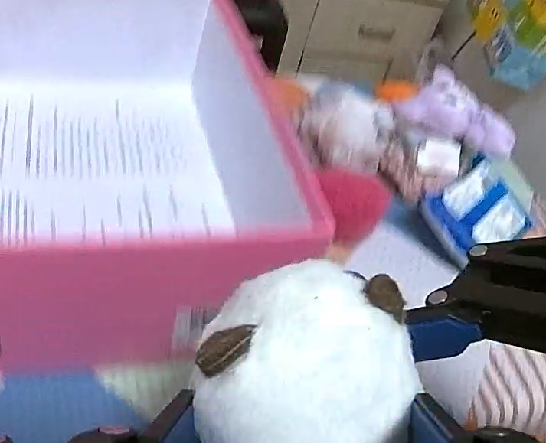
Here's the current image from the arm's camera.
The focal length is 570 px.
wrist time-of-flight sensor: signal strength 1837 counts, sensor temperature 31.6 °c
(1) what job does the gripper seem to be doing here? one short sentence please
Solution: it seems to be picking up a soft toy, maybe to put it in the open container.
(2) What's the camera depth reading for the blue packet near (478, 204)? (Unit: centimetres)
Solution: 44.9
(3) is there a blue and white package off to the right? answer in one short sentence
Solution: yes, there's a blue and white package on the right.
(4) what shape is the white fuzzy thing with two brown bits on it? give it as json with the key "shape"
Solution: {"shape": "round"}
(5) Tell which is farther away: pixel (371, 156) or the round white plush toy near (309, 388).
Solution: pixel (371, 156)
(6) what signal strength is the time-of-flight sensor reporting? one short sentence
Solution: the signal strength is 1837 counts.
